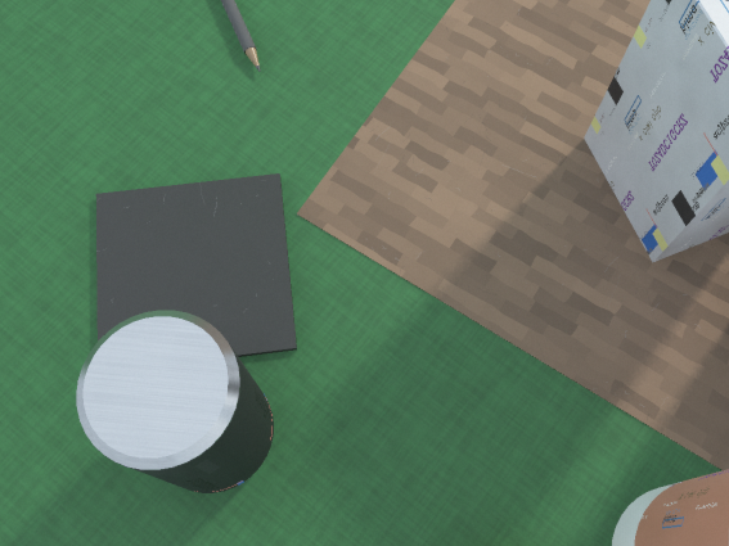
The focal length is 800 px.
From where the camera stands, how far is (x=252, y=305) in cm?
46.0

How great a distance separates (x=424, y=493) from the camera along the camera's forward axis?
1.401 feet

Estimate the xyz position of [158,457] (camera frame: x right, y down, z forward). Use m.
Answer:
(-0.080, 0.072, 0.316)

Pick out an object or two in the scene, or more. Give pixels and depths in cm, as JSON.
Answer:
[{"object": "can", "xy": [175, 402], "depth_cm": 32.3}, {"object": "tile", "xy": [199, 258], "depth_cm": 47.0}]

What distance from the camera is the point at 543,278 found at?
18.36 inches

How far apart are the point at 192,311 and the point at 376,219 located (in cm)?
12.0

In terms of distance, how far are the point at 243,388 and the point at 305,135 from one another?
0.212 m

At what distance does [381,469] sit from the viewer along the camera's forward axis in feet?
1.417

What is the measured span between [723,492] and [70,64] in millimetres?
450

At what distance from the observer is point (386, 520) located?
42.3cm

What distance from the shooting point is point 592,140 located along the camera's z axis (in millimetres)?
487

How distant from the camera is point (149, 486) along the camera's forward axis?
431 mm

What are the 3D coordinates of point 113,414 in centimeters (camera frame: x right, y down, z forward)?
(-9.9, 5.6, 32.2)

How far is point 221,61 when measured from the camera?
0.521m
